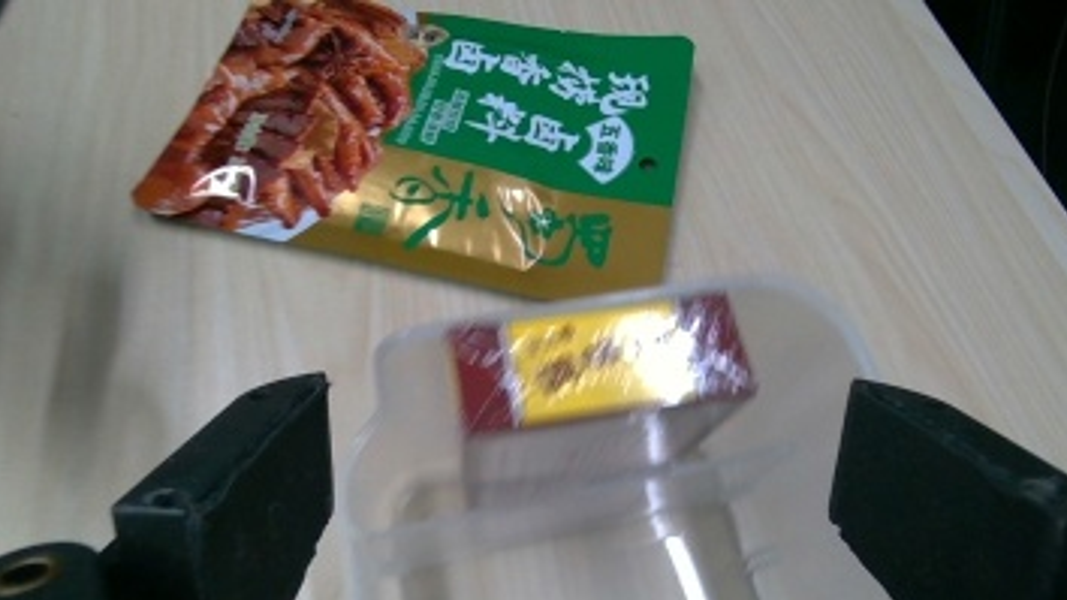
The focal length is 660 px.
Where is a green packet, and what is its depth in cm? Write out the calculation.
Position in the image: (432, 143)
Endpoints: (187, 119), (675, 175)
Span in the image = √((675 - 187)² + (175 - 119)²) = 491 px
True span ≈ 22.7 cm
Depth = focal length · true span / span in the image = 660 · 22.7 / 491 = 30.5 cm
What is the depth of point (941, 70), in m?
0.365
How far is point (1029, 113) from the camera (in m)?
1.066
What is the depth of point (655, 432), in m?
0.141
